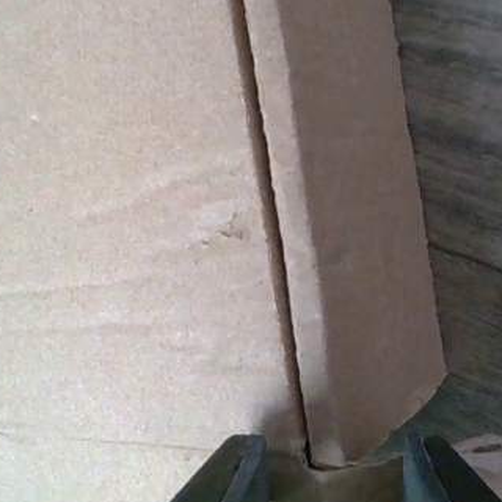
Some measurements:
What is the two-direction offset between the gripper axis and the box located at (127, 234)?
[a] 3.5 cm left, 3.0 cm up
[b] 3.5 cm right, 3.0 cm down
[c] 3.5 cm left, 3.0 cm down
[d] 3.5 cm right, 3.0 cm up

a

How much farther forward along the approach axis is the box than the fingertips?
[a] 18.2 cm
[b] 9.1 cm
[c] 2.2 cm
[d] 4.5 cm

c

